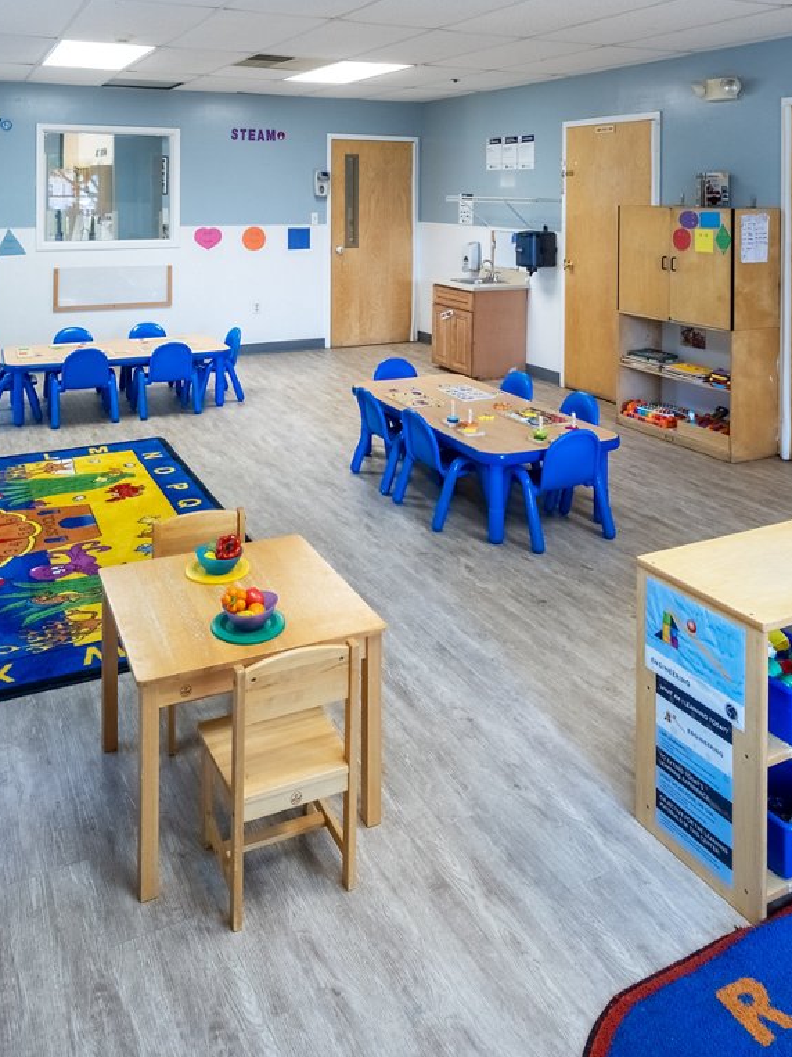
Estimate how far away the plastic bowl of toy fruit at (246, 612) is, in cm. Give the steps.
Edges: (220, 602), (278, 602)
Real size ≈ 15.2 cm
Size in pixels = 278 - 220 = 58 px
Focal length ≈ 1000 px
Depth = focal length · real size / size in pixels = 1000 · 15.2 / 58 = 262.1 cm
